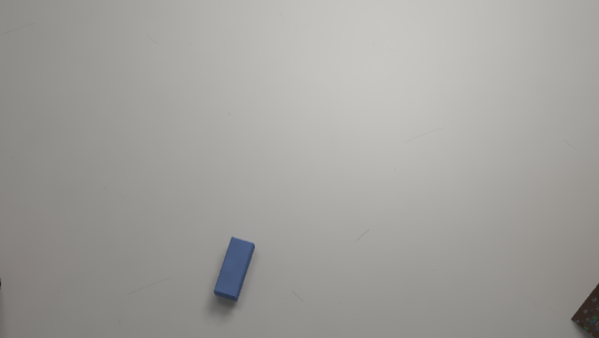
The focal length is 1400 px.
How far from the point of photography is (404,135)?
4.753 feet

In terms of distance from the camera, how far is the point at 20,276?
1.424 metres

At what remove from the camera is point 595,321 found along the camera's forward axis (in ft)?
4.368

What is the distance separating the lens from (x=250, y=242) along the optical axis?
4.607ft

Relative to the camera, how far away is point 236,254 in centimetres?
140.0

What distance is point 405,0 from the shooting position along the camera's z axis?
1.491m

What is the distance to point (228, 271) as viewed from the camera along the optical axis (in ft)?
4.579

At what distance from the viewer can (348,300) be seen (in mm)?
1402

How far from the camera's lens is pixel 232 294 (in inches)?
54.68
